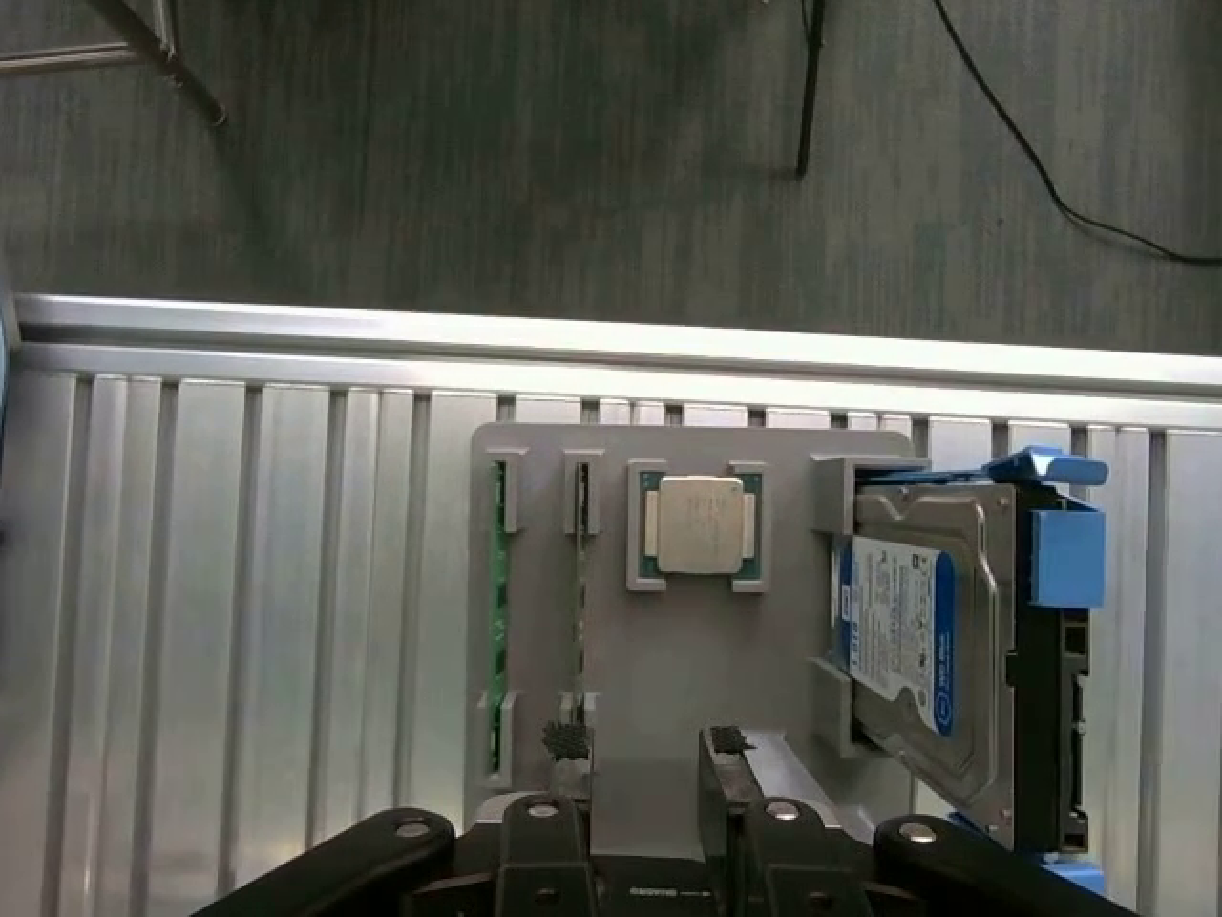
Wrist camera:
Kindly provide the distance between the square silver processor seen at x=697, y=520 and the hard drive seen at x=965, y=673. (Unit: centimeters) Just the number. 13.5
I need the width of the square silver processor seen at x=697, y=520. (Unit: centimeters) Just the number. 4.8
whats closer to the camera the hard drive or the round silver screw seen at x=919, y=831 round silver screw
